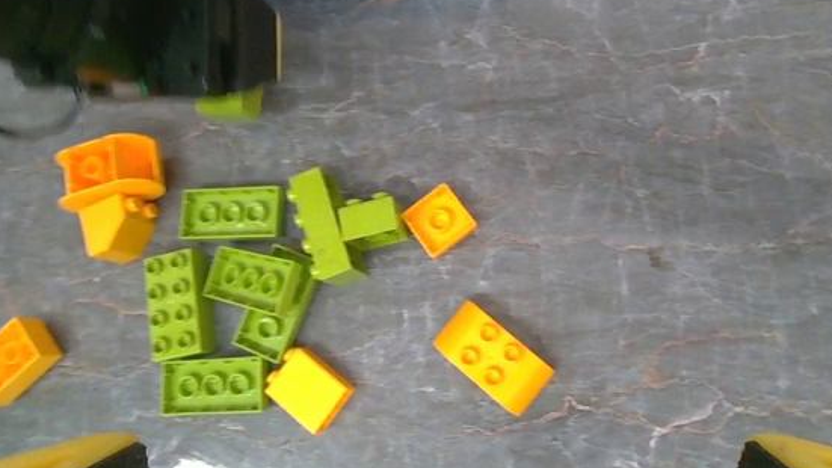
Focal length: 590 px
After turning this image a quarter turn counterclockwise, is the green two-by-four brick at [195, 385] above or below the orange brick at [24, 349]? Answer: Above
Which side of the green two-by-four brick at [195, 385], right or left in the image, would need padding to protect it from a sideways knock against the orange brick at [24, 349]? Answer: Left
